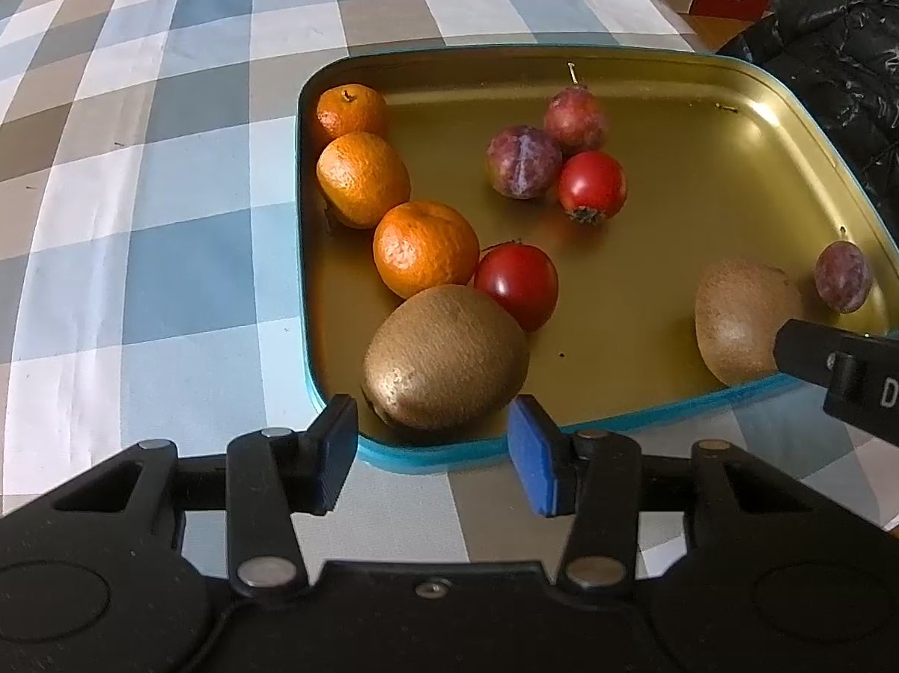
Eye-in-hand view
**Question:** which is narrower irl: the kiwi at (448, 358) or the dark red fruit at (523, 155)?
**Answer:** dark red fruit

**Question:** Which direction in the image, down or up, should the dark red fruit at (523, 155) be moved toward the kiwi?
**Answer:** down

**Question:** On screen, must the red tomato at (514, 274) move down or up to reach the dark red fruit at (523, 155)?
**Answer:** up

